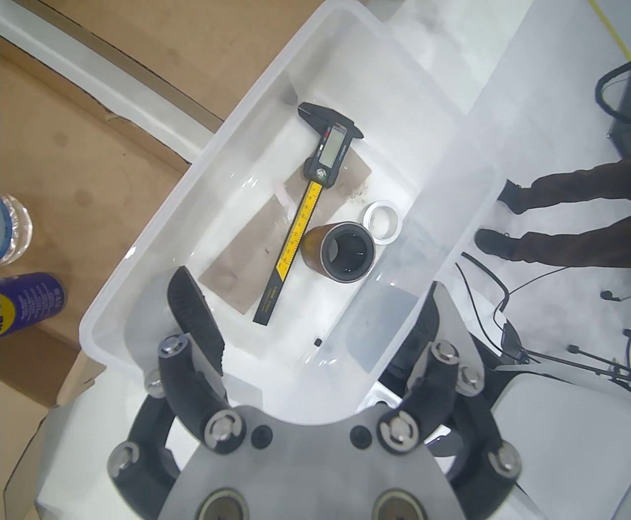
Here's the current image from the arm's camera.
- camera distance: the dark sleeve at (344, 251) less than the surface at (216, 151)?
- No
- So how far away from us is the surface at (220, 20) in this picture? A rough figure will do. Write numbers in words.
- Two hundred sixteen millimetres
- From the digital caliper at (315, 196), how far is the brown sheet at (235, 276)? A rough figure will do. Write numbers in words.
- One hundred eighteen millimetres
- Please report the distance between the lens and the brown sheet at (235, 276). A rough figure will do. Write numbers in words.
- Two hundred forty-six millimetres
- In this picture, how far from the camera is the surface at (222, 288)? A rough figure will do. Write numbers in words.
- Two hundred forty-three millimetres
